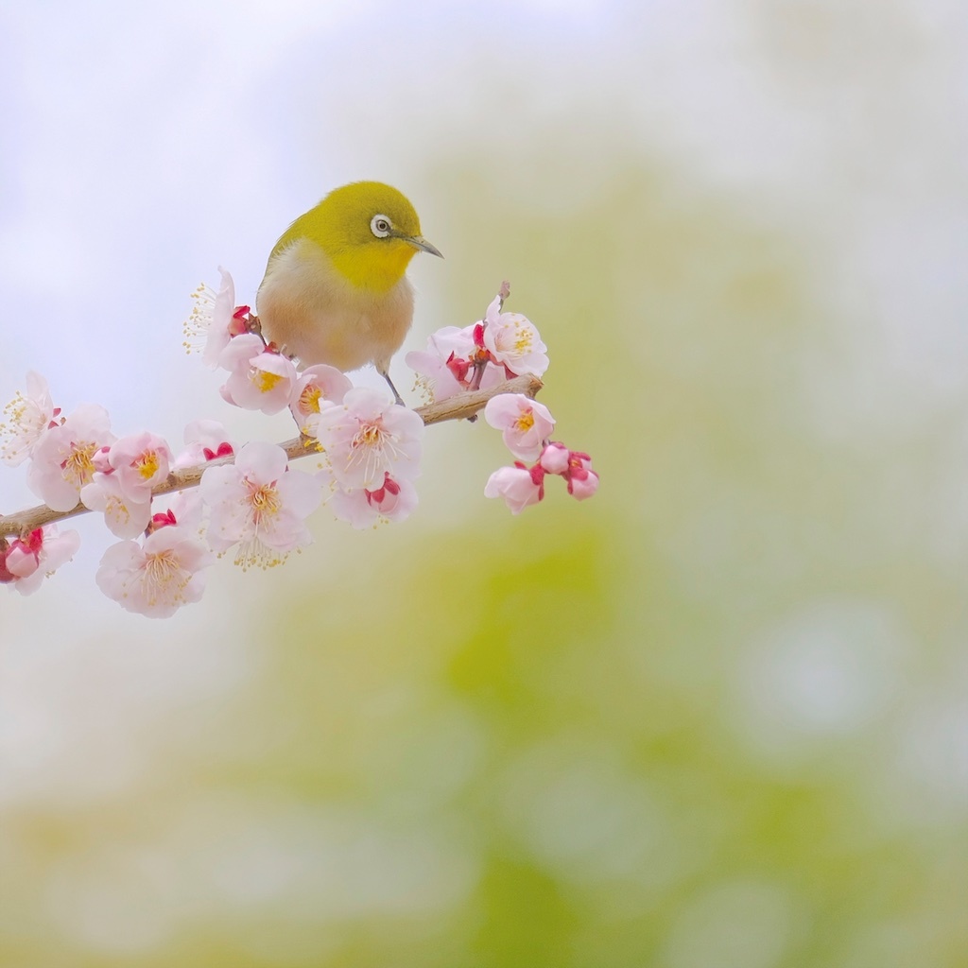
1. Compute the depth of the pink blossom near (259, 506) in camera coordinates.
37.6 cm
2. Am I right that the pink blossom near (259, 506) is wider than 1 cm?
yes
